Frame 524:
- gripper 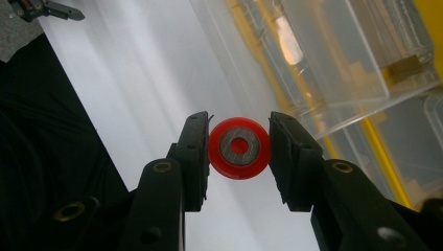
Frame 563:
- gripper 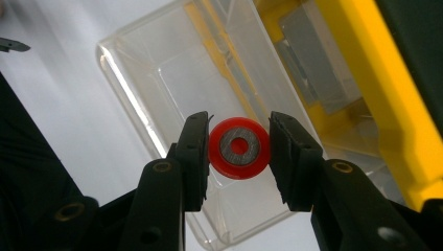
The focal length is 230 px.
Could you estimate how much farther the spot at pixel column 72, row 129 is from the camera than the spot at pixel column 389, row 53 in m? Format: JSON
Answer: {"value_m": 0.282}
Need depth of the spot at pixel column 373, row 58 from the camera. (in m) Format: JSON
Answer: {"value_m": 0.099}
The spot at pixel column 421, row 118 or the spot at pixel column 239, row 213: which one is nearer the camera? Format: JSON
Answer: {"value": "spot at pixel column 421, row 118"}
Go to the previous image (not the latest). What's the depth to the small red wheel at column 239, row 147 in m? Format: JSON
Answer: {"value_m": 0.093}
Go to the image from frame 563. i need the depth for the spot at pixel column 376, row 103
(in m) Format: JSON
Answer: {"value_m": 0.108}
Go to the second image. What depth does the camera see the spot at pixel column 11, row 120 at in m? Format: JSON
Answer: {"value_m": 0.405}
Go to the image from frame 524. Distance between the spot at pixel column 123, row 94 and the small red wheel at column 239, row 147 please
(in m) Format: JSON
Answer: {"value_m": 0.369}
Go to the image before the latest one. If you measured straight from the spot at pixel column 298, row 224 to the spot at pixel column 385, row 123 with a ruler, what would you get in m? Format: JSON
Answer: {"value_m": 0.292}
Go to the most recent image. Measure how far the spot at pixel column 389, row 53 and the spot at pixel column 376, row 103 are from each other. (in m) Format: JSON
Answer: {"value_m": 0.023}
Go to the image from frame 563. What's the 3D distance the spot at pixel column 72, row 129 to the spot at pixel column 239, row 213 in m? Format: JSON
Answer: {"value_m": 0.329}
